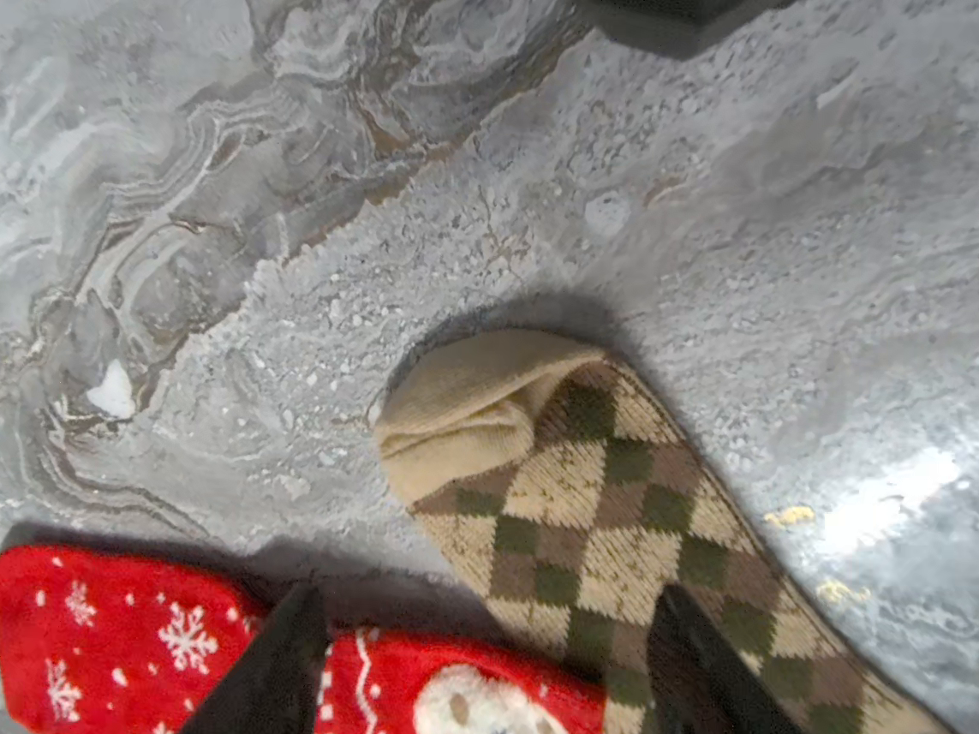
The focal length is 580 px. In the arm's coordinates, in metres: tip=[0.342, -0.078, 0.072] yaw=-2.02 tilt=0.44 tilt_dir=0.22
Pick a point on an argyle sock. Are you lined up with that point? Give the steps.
Argyle sock: at (547, 474)
Going straight down, the gripper lands at: (559, 480)
Offset right in the picture ≈ -0.003 m
Offset up in the picture ≈ 0.001 m
Picture right, in the arm's axes = (cos(yaw), sin(yaw)) = (cos(-2.02), sin(-2.02)) = (-0.434, -0.901)
Picture up, in the arm's axes = (-sin(yaw), cos(yaw)) = (0.901, -0.434)
Move = offset right · picture right + offset up · picture up = -0.003 · (-0.434, -0.901) + 0.001 · (0.901, -0.434) = (0.002, 0.002) m
Target = tip + move = (0.342, -0.078) + (0.002, 0.002) = (0.344, -0.076) m
Length of the move = √(0.002² + 0.002²) = 0.003 m
Lined up (within 0.02 m)? 0.003 < 0.02, so yes
